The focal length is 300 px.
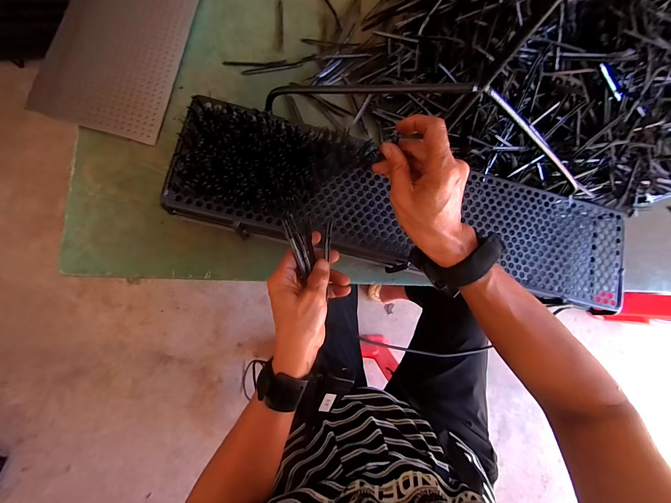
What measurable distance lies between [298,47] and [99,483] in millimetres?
1219

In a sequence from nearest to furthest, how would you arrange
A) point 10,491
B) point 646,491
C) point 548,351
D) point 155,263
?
point 646,491, point 548,351, point 155,263, point 10,491

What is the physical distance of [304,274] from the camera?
0.34 m

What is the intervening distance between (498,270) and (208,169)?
32.0 cm

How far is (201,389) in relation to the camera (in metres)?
0.95

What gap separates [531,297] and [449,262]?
0.09 metres

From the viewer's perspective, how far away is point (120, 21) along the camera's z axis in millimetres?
432

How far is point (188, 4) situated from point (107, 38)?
12.7cm

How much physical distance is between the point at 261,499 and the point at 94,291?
90.9 cm

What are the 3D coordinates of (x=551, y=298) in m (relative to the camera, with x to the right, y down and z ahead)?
(0.289, 0.063, 0.406)

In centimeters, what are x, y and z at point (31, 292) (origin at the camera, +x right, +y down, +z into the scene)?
(-88.9, 12.2, 89.2)

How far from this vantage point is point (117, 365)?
0.89 meters

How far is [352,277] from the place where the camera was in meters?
0.46

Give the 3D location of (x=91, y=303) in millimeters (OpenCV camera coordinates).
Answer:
(-733, 156, 916)

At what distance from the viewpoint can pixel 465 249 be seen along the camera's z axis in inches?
11.37

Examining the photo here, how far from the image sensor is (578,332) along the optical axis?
41.78 inches

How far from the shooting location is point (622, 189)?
481mm

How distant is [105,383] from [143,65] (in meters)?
0.88

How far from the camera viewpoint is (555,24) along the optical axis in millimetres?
417

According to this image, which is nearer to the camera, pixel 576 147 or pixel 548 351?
pixel 548 351

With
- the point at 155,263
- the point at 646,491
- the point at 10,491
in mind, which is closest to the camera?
the point at 646,491

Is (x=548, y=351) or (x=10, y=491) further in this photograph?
(x=10, y=491)

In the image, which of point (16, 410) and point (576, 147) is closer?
point (576, 147)
